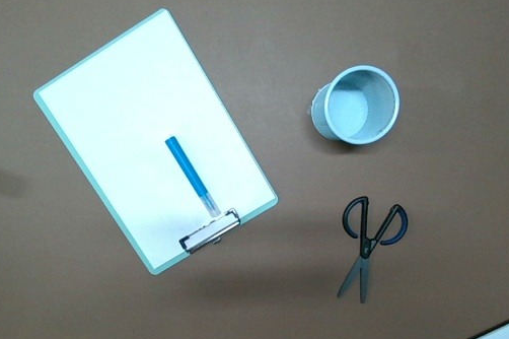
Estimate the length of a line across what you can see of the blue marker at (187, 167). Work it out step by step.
Physical span ≈ 12.9 cm
Opposite edges: (169, 138), (217, 215)
Span in the image = sqrt((217 - 169)^2 + (215 - 138)^2) = 91 px
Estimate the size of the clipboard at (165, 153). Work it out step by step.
Physical span ≈ 30.8 cm
Opposite edges: (98, 49), (219, 236)
Span in the image = sqrt((219 - 98)^2 + (236 - 49)^2) = 223 px
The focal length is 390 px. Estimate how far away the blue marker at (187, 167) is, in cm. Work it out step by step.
Distance = focal length * physical span / span in the image = 390 * 12.9 / 91 = 55.3 cm
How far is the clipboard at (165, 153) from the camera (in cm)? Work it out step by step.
Distance = focal length * physical span / span in the image = 390 * 30.8 / 223 = 53.9 cm
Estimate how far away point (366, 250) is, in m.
0.591
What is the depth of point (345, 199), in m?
0.579
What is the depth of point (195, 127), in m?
0.555
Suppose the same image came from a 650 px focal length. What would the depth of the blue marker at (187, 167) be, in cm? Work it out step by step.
Distance = focal length * physical span / span in the image = 650 * 12.9 / 91 = 92.1 cm
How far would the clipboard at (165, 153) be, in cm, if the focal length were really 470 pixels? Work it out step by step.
Distance = focal length * physical span / span in the image = 470 * 30.8 / 223 = 64.9 cm
